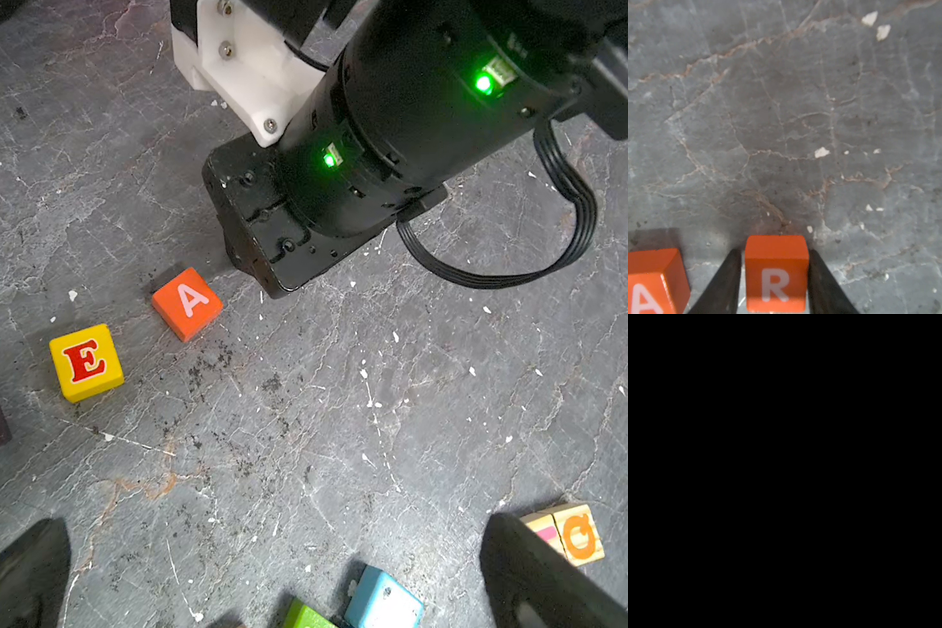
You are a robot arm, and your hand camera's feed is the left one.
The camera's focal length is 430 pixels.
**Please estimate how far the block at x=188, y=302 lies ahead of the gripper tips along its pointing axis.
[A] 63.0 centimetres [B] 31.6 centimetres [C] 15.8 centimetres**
[C]

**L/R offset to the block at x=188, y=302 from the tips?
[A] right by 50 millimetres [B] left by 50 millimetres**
[B]

